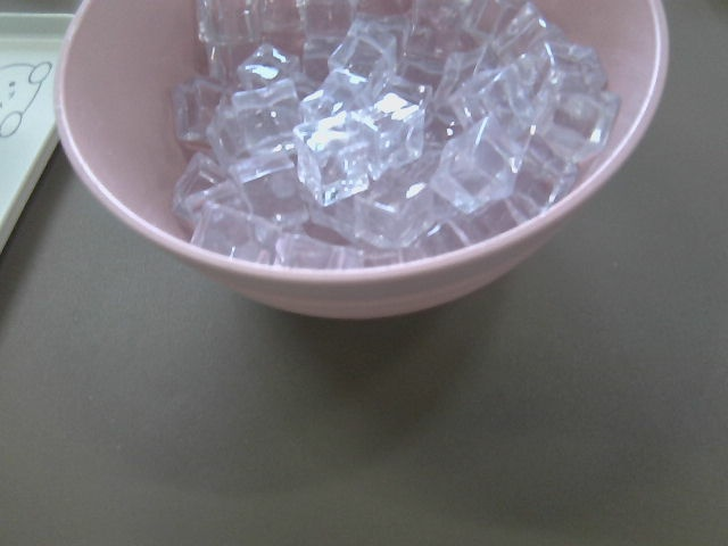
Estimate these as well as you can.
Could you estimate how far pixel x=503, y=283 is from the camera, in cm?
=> Approximately 22.4 centimeters.
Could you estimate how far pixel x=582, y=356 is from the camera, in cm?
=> Approximately 21.0 centimeters.
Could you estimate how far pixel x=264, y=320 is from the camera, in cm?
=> Approximately 22.1 centimeters.
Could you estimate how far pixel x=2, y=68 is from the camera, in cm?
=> Approximately 28.7 centimeters.
